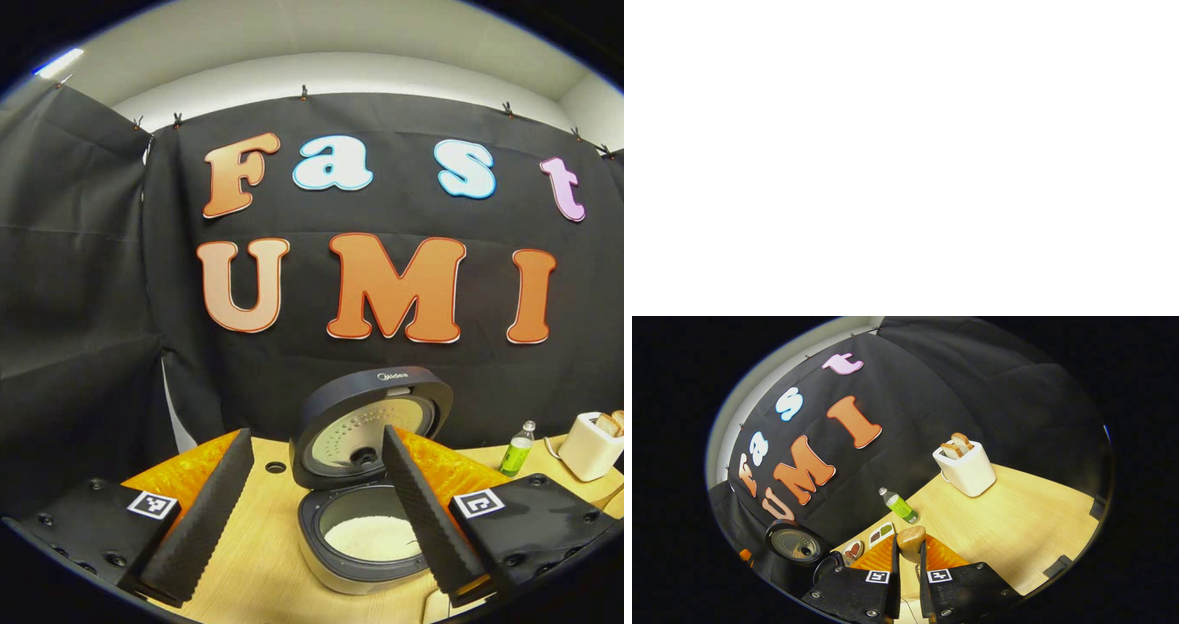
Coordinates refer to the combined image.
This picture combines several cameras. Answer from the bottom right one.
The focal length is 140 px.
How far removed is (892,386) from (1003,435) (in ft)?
2.066

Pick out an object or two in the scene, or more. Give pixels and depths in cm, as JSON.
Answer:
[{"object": "table", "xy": [1017, 521], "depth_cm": 21.5}, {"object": "wooden spoon", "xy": [911, 539], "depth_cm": 10.8}, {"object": "green bottle", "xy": [900, 504], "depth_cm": 44.1}, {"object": "white toaster", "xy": [967, 466], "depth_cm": 32.0}]

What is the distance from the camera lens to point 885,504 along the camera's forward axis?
72.6 cm

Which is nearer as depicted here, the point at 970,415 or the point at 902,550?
the point at 902,550

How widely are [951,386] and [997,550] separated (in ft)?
2.634

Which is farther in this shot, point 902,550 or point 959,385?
point 959,385

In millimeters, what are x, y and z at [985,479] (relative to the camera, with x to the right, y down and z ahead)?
(217, 20, 340)

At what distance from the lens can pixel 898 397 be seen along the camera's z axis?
57.3cm

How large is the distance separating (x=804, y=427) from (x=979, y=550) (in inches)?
34.58

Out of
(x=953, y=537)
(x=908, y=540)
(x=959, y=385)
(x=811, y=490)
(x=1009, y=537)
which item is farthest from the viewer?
(x=811, y=490)

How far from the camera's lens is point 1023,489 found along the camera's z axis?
0.870 ft

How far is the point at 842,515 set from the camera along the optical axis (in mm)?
699

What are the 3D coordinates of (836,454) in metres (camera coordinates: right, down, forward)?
(-0.347, -0.102, 0.596)

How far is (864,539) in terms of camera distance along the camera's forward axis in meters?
0.595

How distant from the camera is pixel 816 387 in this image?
45.5 cm

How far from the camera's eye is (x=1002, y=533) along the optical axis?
224 mm

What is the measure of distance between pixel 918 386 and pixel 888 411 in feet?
0.743

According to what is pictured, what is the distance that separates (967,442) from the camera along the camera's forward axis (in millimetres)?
338
